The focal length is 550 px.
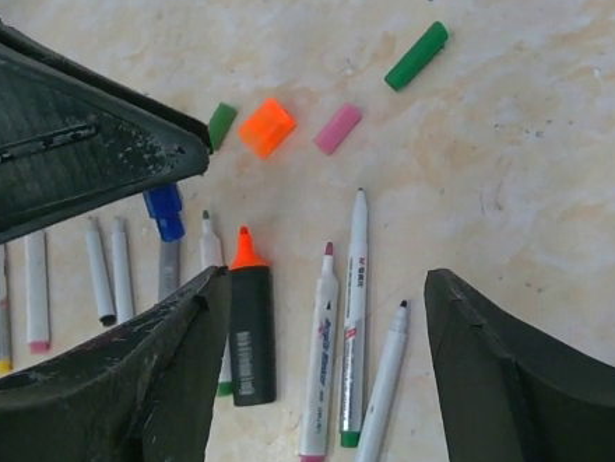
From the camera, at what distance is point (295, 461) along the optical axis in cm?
28.1

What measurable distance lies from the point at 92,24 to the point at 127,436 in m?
0.47

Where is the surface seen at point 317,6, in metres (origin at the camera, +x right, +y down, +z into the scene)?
(0.007, -0.146, 0.352)

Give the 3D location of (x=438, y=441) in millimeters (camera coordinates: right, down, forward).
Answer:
(60, 96, 248)

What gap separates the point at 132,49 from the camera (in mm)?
438

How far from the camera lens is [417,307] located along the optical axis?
0.27 metres

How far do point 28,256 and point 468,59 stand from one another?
0.34 meters

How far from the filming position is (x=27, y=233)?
177mm

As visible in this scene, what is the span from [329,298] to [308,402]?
5.2cm

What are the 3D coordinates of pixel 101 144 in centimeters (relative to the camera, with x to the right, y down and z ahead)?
(-6.5, -2.7, 17.6)

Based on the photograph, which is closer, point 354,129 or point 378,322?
point 378,322

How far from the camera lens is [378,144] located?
0.992 ft

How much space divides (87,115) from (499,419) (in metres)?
0.15

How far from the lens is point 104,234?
1.305 ft

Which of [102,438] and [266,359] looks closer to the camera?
[102,438]

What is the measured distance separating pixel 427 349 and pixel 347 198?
9.3 centimetres

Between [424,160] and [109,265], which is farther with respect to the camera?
[109,265]

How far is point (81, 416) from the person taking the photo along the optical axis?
0.220ft

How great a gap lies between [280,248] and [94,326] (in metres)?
0.15

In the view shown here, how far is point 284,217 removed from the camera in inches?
12.69

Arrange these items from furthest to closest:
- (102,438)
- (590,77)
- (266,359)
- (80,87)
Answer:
(266,359), (590,77), (80,87), (102,438)

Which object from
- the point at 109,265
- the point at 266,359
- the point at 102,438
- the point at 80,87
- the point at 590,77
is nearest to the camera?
the point at 102,438

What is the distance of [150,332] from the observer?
0.10 m
